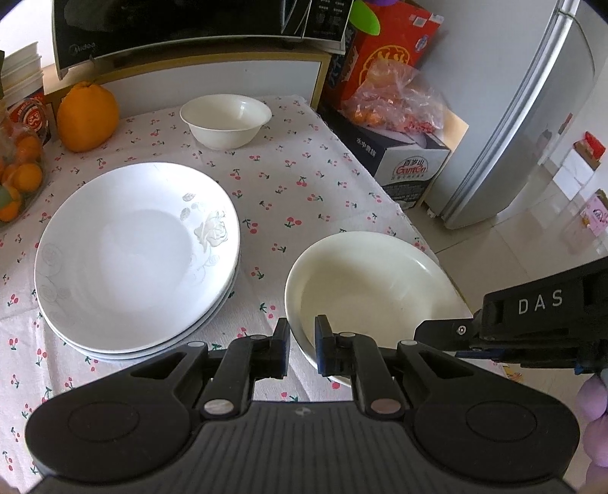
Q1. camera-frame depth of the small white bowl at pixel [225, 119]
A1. Approximately 35.1 centimetres.

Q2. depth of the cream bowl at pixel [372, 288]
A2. Approximately 20.3 centimetres.

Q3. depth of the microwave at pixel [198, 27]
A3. Approximately 27.3 centimetres.

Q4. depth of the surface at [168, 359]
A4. Approximately 8.0 centimetres.

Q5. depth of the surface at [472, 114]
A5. Approximately 57.0 centimetres.

